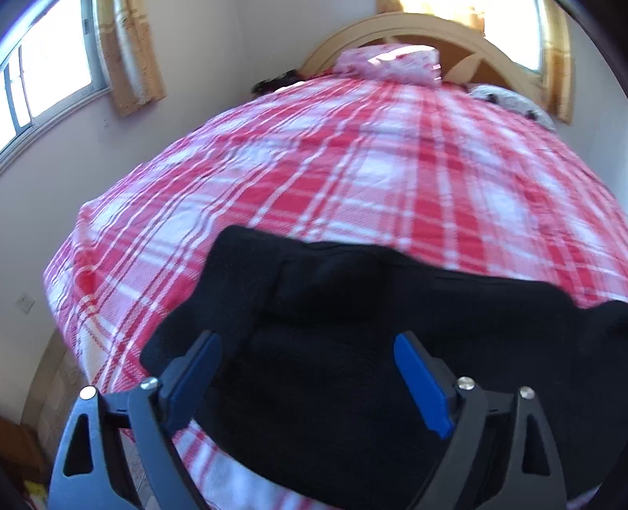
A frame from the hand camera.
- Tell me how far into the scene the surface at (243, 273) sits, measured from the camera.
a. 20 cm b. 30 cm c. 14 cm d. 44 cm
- c. 14 cm
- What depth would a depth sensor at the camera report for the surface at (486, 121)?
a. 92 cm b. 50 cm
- b. 50 cm
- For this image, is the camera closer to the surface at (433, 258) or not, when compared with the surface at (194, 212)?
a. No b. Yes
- b. Yes
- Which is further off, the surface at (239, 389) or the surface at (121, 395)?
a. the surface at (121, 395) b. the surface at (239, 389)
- b. the surface at (239, 389)
